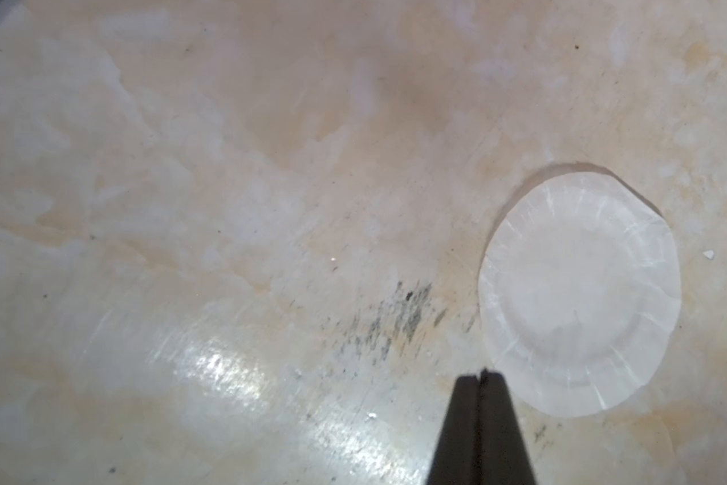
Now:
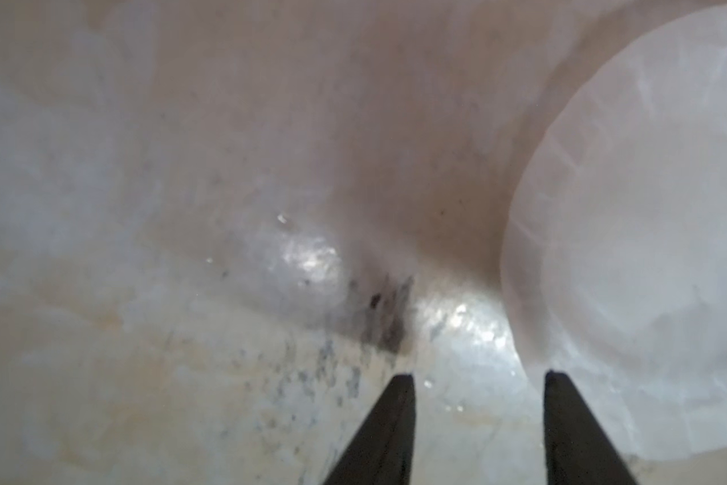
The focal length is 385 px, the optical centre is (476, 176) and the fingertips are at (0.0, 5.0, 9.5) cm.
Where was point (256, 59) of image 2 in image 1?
[383, 163]
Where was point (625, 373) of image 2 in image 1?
[538, 358]
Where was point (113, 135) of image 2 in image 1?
[306, 187]
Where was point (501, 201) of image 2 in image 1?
[482, 247]
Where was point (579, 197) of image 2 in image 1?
[519, 250]
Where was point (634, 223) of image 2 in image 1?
[545, 268]
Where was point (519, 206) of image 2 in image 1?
[490, 251]
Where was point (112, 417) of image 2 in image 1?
[237, 354]
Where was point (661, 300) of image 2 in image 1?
[558, 317]
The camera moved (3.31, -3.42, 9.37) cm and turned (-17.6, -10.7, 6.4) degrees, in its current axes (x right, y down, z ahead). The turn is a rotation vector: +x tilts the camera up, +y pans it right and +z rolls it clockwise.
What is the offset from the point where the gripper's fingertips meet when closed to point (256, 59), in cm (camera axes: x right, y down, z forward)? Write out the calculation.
Match in image 1: (383, 163)
Lens distortion: small
Corrected for the turn = (383, 163) rotated by (17.6, 10.7, -6.4) degrees = (446, 48)
Shift in x = 446 - 256 = 190 px
Pixels from centre = 446 - 476 = -30 px
Depth = (focal length × move right - pixels from centre × move ahead) / shift = (385 × 3.31 - (-30) × 9.37) / 190 = (1274.35 - (-281.1)) / 190 = 1555.45 / 190 = 8.2 cm
Right of the camera ≈ -4.7 cm
Down from the camera ≈ -2.3 cm
Offset = (right, down, depth) - fingertips = (-4.7, -2.3, 8.2) - (0.0, 5.0, 9.5) = (-4.7, -7.3, -1.3) cm
Between the fingers? no
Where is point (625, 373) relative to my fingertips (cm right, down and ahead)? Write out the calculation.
Match in image 1: (538, 358)
Lens distortion: small
Corrected for the turn = (538, 358) rotated by (17.6, 10.7, -6.4) degrees = (619, 222)
Shift in y = 222 - 373 = -151 px
Pixels from centre = 222 - 176 = 46 px
Depth = (focal length × move down - pixels from centre × move ahead) / shift = (385 × (-3.42) - 46 × 9.37) / (-151) = (-1316.7 - 431.02) / (-151) = -1747.72 / (-151) = 11.6 cm
Right of the camera ≈ 4.5 cm
Down from the camera ≈ 5.6 cm
Offset = (right, down, depth) - fingertips = (4.5, 5.6, 11.6) - (0.0, 5.0, 9.5) = (4.5, 0.6, 2.1) cm
Between the fingers? no
